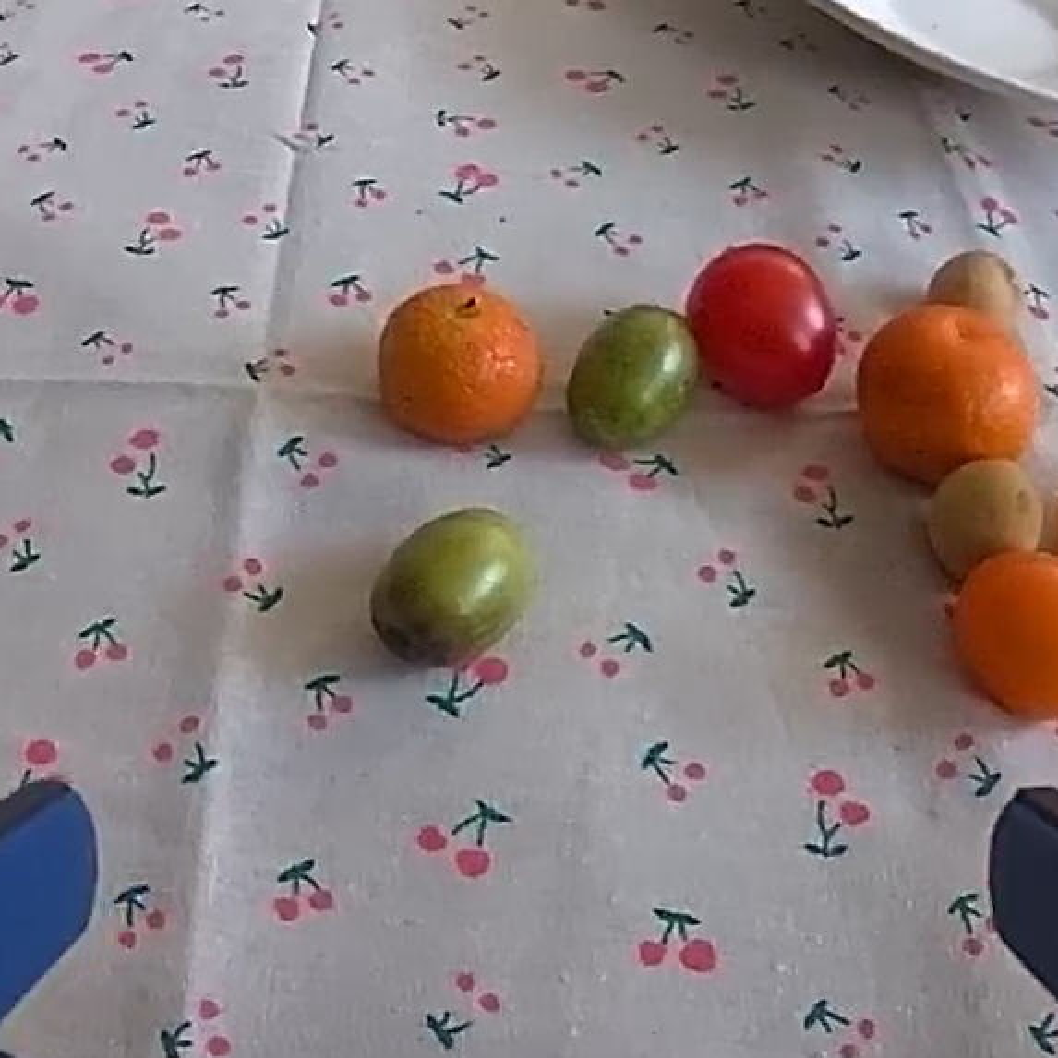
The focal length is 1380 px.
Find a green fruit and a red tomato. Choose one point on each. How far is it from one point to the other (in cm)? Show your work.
Green fruit: pixel (453, 586), depth ≈ 26.5 cm
Red tomato: pixel (761, 320), depth ≈ 31.8 cm
Gap in the image plane ≈ 8.9 cm
Depth gap = 31.8 − 26.5 = 5.3 cm
Distance = √(gap in the image plane² + depth gap²) = √(8.9² + 5.3²) = 10.4 cm
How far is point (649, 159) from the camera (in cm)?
39.7
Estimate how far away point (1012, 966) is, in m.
0.237
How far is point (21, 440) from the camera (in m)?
0.307
